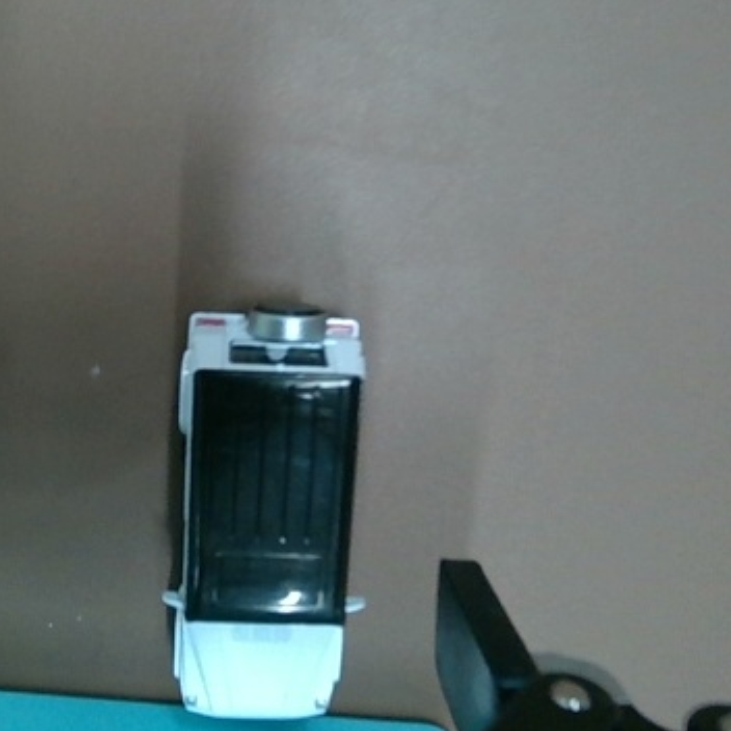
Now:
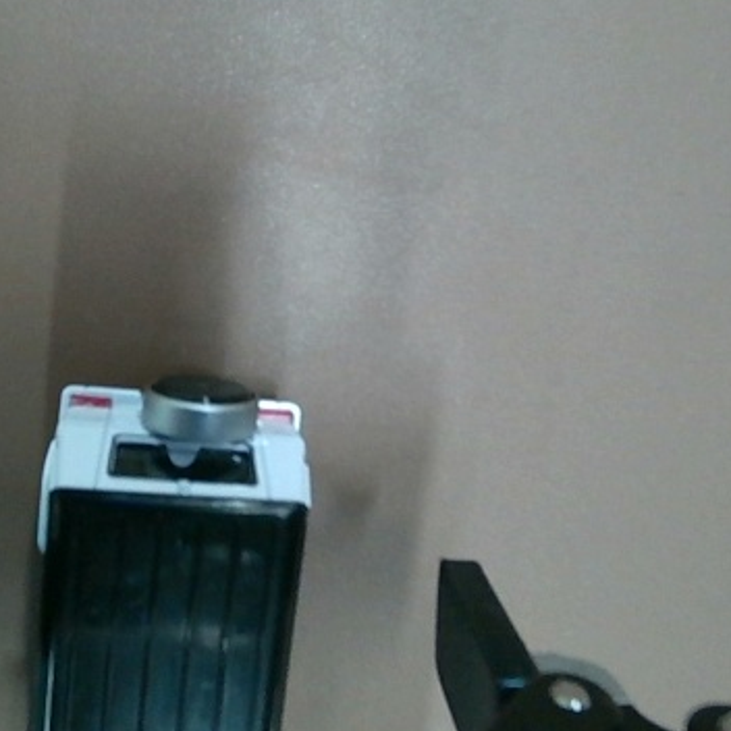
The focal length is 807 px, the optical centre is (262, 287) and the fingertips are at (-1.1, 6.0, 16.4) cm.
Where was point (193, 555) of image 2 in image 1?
[288, 410]
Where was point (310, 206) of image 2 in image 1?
[359, 178]
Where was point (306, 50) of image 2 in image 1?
[350, 65]
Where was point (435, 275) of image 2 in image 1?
[455, 225]
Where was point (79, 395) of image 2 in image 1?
[203, 319]
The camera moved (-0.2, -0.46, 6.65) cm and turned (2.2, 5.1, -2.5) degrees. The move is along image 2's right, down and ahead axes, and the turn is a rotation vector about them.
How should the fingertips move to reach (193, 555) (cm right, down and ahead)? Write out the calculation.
In image 1: (288, 410)
Lens distortion: small
With the camera's turn undone = (288, 410) rotated by (-2.2, -5.1, 2.5) degrees = (210, 442)
Parallax in y = 442 - 555 = -113 px
Pixels from centre = 442 - 287 = 155 px
Depth = (focal length · move down - pixels from centre · move ahead) / parallax = (807 · (-0.46) - 155 · 6.65) / (-113) = (-371.22 - 1030.75) / (-113) = -1401.97 / (-113) = 12.4 cm
Right of the camera = (x - centre x) · depth / focal length = (193 - 262) · 12.4 / 807 = -1.1 cm
Down from the camera = (y - centre y) · depth / focal length = (555 - 287) · 12.4 / 807 = 4.1 cm
Offset = (right, down, depth) - fingertips = (-1.1, 4.1, 12.4) - (-1.1, 6.0, 16.4) = (0.0, -1.9, -4.0) cm
Would closing now pinch that exact spot? no
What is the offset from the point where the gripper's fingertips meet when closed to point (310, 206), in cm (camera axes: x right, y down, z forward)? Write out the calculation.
In image 1: (359, 178)
Lens distortion: small
With the camera's turn undone = (359, 178) rotated by (-2.2, -5.1, 2.5) degrees = (290, 213)
Parallax in x = 290 - 310 = -20 px
Pixels from centre = 290 - 262 = 28 px
Depth = (focal length · move right - pixels from centre · move ahead) / parallax = (807 · (-0.2) - 28 · 6.65) / (-20) = (-161.4 - 186.2) / (-20) = -347.6 / (-20) = 17.4 cm
Right of the camera = (x - centre x) · depth / focal length = (310 - 262) · 17.4 / 807 = 1.0 cm
Down from the camera = (y - centre y) · depth / focal length = (206 - 287) · 17.4 / 807 = -1.7 cm
Offset = (right, down, depth) - fingertips = (1.0, -1.7, 17.4) - (-1.1, 6.0, 16.4) = (2.1, -7.7, 1.0) cm
Would closing now pinch that exact spot? no
